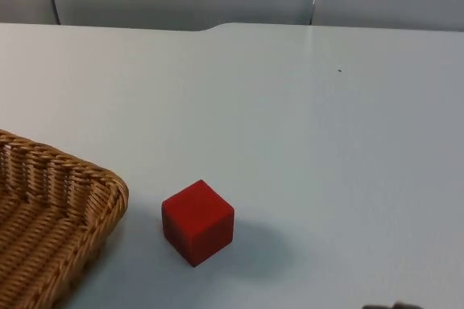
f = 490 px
1. Does the cube stretch wider than 0.1m? Yes or no?
no
2. How far does the camera sit from the cube? A rough figure will do.
The cube sits about 0.44m away.
